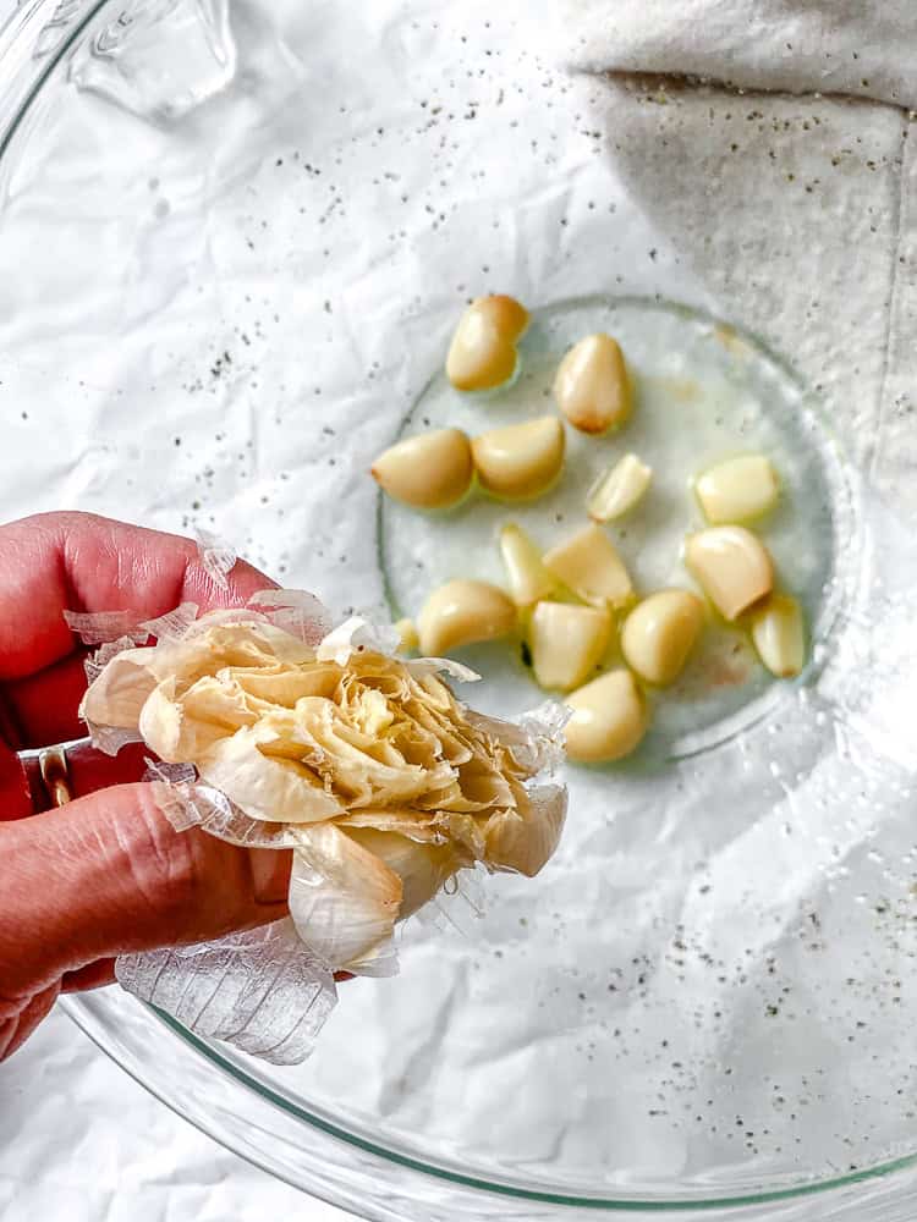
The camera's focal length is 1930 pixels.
sensor-to-garlic husk located at (331,764) distance (cm) ... 25
physical length of the garlic husk located at (331,764) (cm) ... 7
